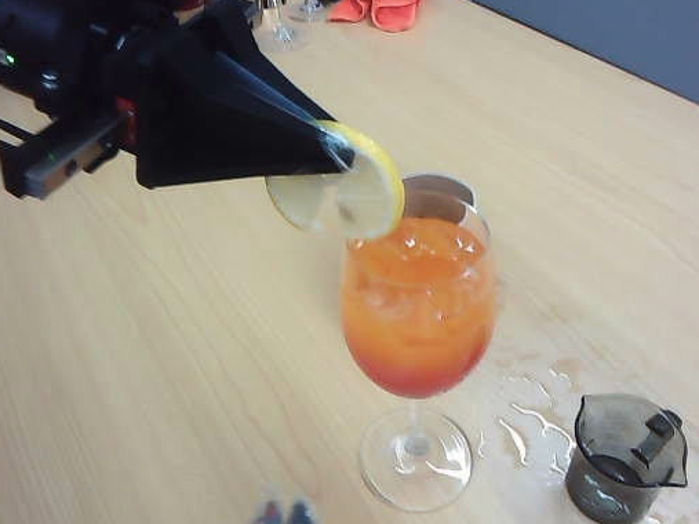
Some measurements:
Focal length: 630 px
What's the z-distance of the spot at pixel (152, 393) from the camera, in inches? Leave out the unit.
18.6
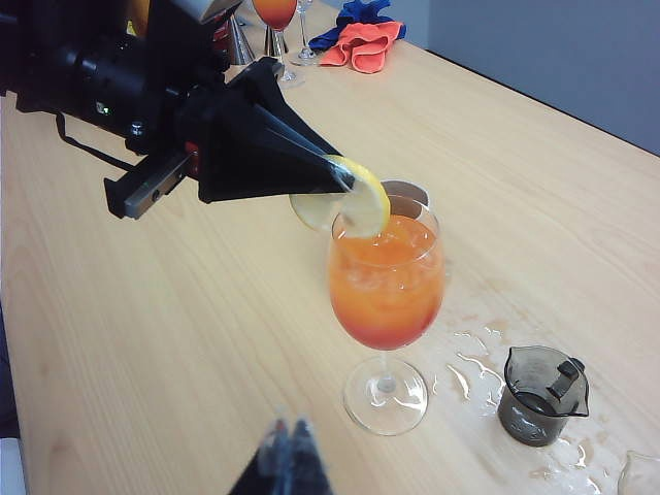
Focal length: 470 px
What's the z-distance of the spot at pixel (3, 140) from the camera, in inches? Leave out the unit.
31.6
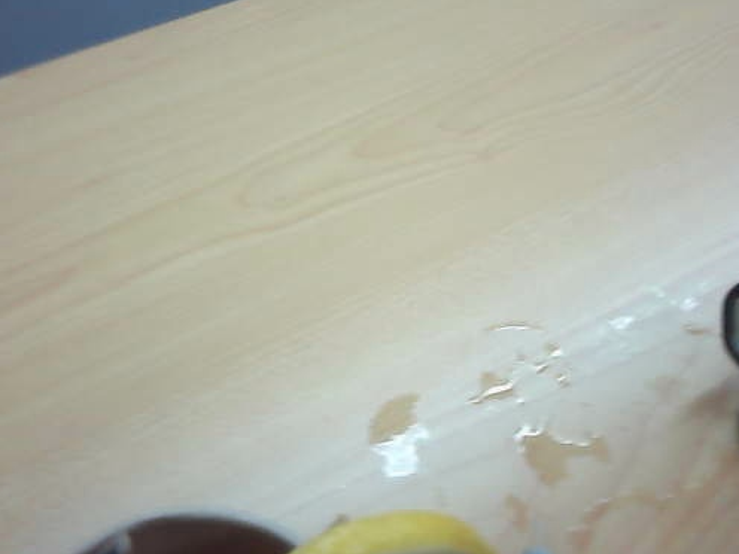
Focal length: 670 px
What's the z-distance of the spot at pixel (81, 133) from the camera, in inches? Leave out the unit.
15.1
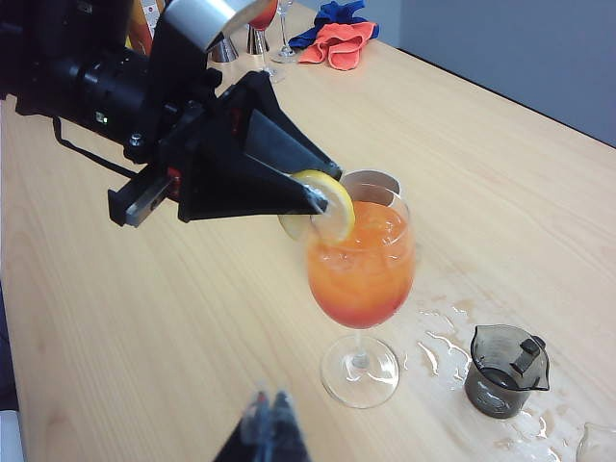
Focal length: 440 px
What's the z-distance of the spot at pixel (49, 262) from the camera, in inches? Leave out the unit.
21.8
